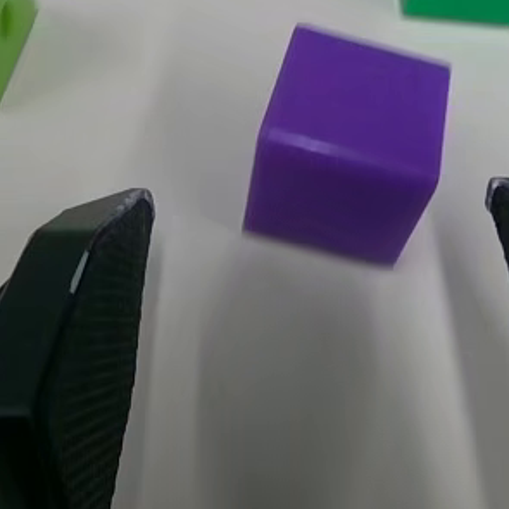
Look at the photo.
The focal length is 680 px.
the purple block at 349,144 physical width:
30 millimetres.
